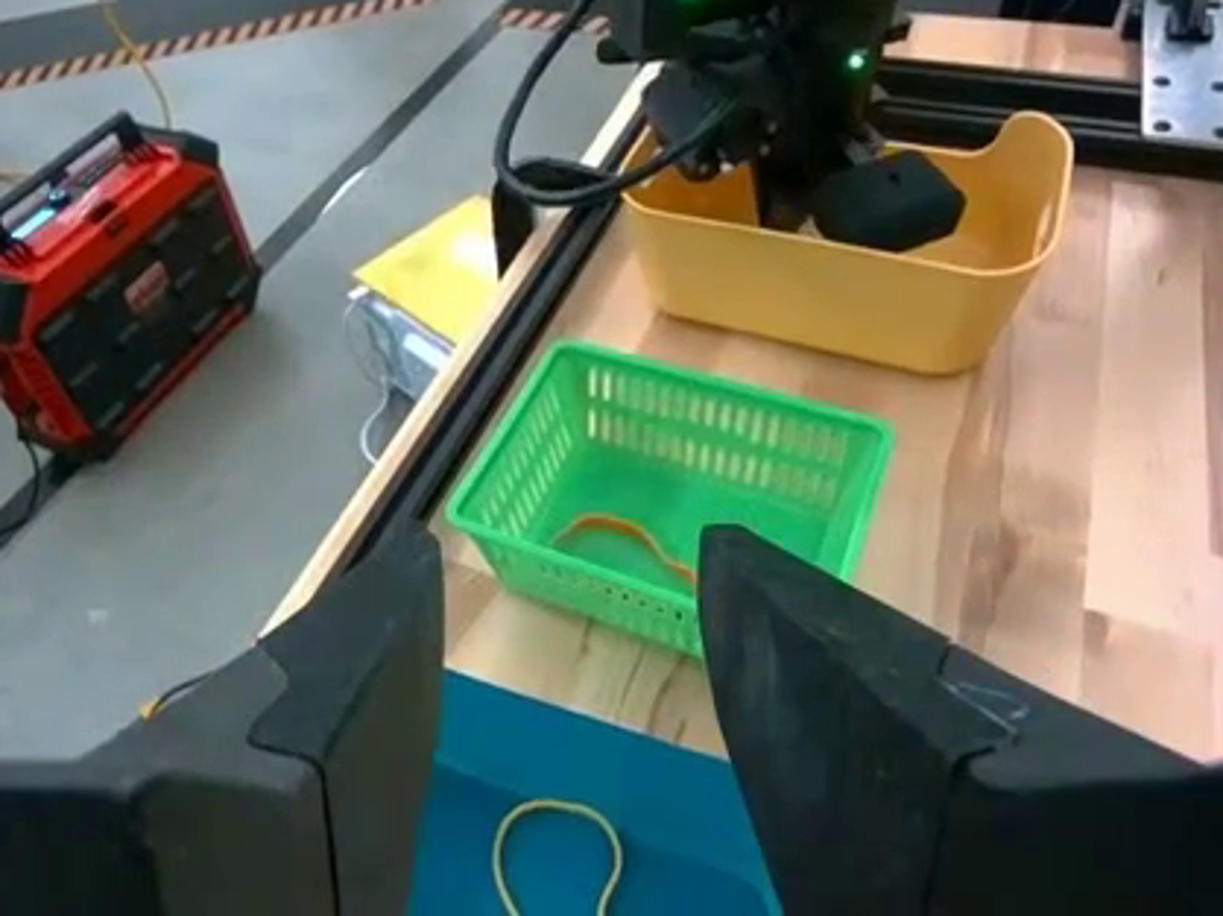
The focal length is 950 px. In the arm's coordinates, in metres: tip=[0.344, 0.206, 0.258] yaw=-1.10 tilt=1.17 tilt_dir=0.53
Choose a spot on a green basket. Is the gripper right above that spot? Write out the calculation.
Green basket: pixel (645, 443)
Where the gripper would land: below the image
Offset right in the image ≈ 0.030 m
Offset up in the image ≈ 0.244 m
Image right, in the arm's axes = (cos(yaw), sin(yaw)) = (cos(-1.10), sin(-1.10)) = (0.454, -0.891)
Image up, in the arm's axes = (-sin(yaw), cos(yaw)) = (0.891, 0.454)
Move = offset right × image right + offset up × image up = 0.030 × (0.454, -0.891) + 0.244 × (0.891, 0.454) = (0.231, 0.084) m
Target = tip + move = (0.344, 0.206) + (0.231, 0.084) = (0.575, 0.290) m
Length of the move = √(0.231² + 0.084²) = 0.246 m
Lined up (within 0.02 m)? 0.246 ≥ 0.02, so no
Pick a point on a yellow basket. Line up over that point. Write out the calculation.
Yellow basket: pixel (905, 311)
Where the gripper would land: below the image
Offset right in the image ≈ 0.156 m
Offset up in the image ≈ 0.280 m
Image right, in the arm's axes = (cos(yaw), sin(yaw)) = (cos(-1.10), sin(-1.10)) = (0.454, -0.891)
Image up, in the arm's axes = (-sin(yaw), cos(yaw)) = (0.891, 0.454)
Move = offset right × image right + offset up × image up = 0.156 × (0.454, -0.891) + 0.280 × (0.891, 0.454) = (0.320, -0.012) m
Target = tip + move = (0.344, 0.206) + (0.320, -0.012) = (0.664, 0.194) m
Length of the move = √(0.320² + (-0.012)²) = 0.320 m
Lined up already (within 0.02 m)? 0.320 ≥ 0.02, so no
